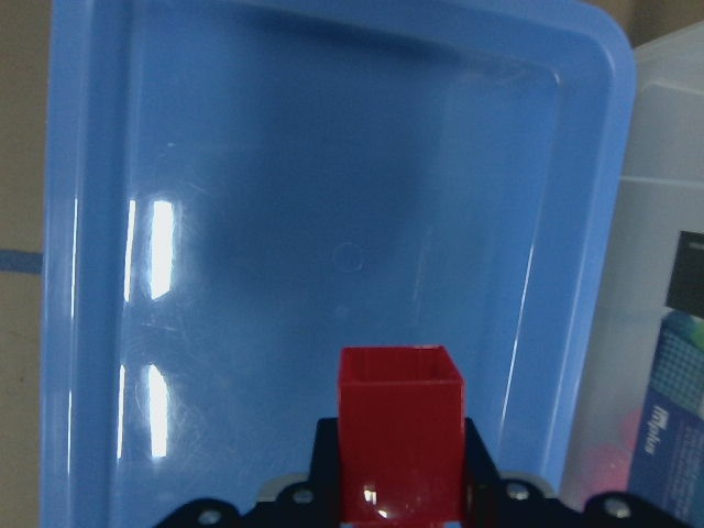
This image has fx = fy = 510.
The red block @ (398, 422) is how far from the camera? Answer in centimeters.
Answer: 12.9 cm
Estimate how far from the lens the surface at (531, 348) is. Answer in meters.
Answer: 0.295 m
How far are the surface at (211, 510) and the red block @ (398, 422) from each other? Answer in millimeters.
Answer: 48 mm
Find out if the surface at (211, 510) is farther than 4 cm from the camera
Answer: yes
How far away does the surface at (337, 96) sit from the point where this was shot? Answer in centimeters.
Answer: 24.4 cm
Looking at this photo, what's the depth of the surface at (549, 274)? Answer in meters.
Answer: 0.286 m
